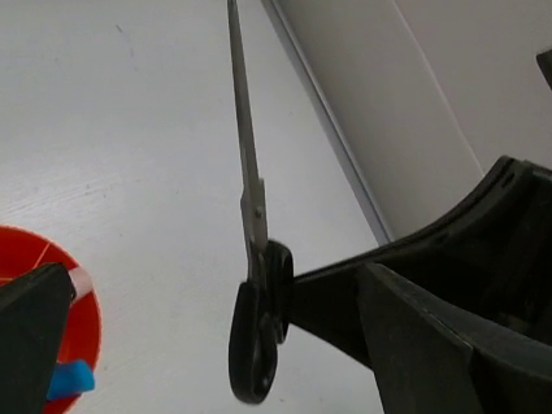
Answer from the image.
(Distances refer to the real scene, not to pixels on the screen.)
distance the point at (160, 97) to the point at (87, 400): 34 centimeters
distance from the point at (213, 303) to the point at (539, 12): 51 centimeters
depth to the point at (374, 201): 82 centimeters
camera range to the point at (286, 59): 77 centimeters
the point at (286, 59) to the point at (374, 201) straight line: 26 centimeters
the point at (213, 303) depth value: 55 centimeters
